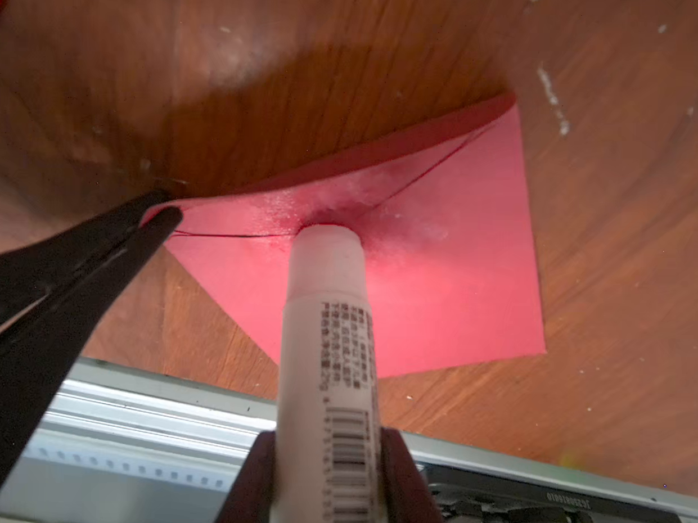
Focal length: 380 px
If this image loads line by line from the bottom up, which of the white glue stick at (327, 517) or the red envelope at (428, 189) appears on screen first?
A: the red envelope
B: the white glue stick
Answer: B: the white glue stick
Pulled directly away from the camera, would the red envelope at (428, 189) lead the way ahead of the white glue stick at (327, 517)?
A: yes
B: no
Answer: A: yes
